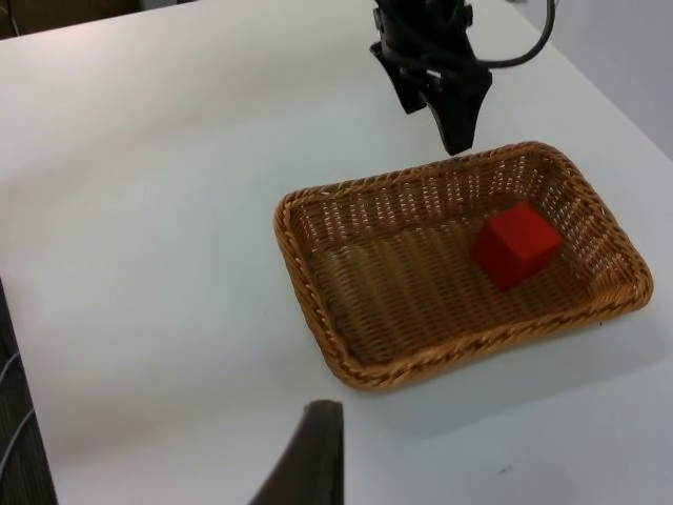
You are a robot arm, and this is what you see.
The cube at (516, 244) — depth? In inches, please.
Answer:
roughly 21.5 in
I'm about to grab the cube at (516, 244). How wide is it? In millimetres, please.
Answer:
roughly 69 mm
